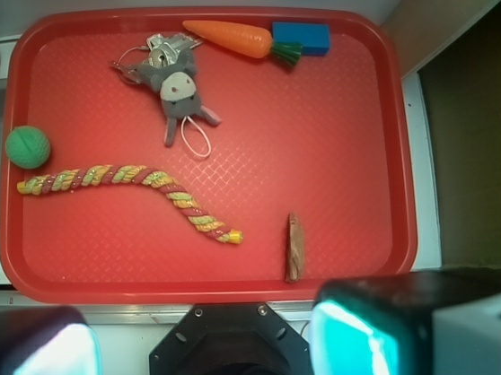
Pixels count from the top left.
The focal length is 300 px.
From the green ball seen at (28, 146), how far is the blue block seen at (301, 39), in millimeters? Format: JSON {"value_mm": 292}
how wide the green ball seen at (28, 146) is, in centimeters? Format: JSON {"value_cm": 3.9}
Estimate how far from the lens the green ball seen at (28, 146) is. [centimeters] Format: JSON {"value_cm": 26.4}
